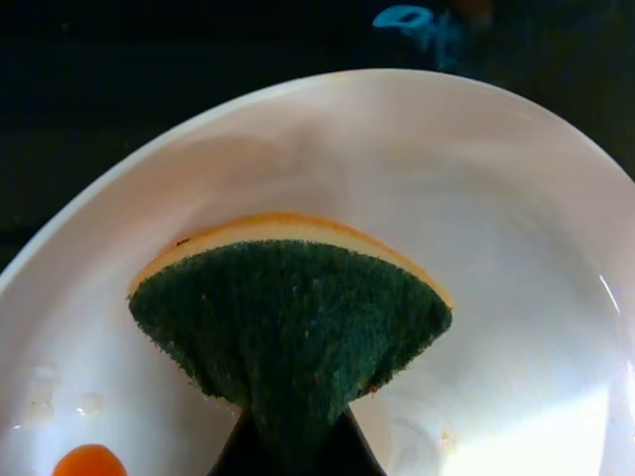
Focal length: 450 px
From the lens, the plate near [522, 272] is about 11.9 centimeters away.
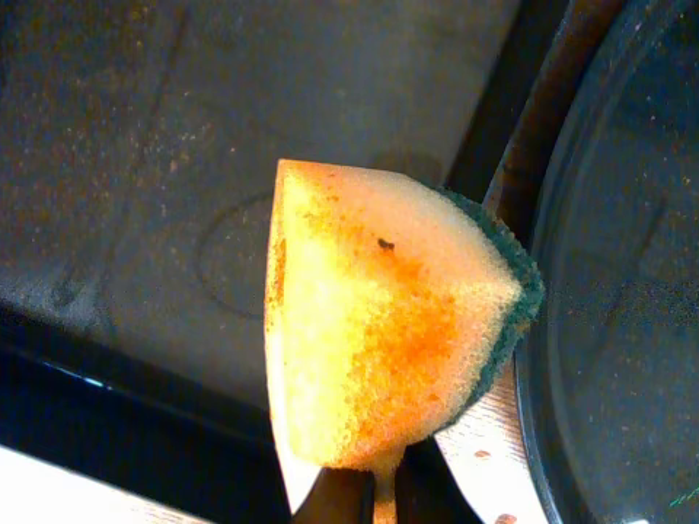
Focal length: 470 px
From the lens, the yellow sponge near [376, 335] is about 6.8 centimeters away.
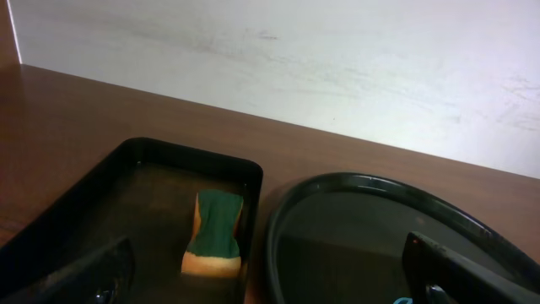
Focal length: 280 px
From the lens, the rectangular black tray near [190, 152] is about 37.5 centimeters away.
